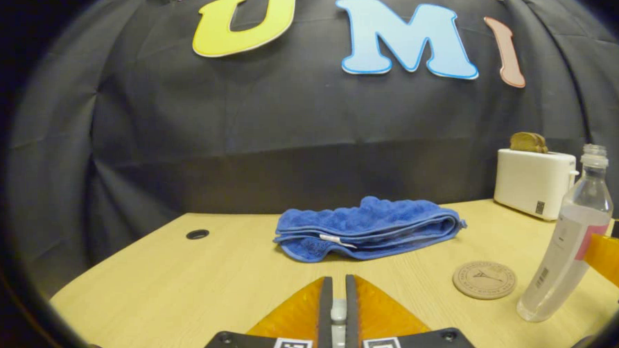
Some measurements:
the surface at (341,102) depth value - 48.8 cm
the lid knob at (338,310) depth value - 9.3 cm
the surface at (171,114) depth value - 50.7 cm
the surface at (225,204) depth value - 58.1 cm
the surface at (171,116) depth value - 50.9 cm
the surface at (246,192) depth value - 56.2 cm
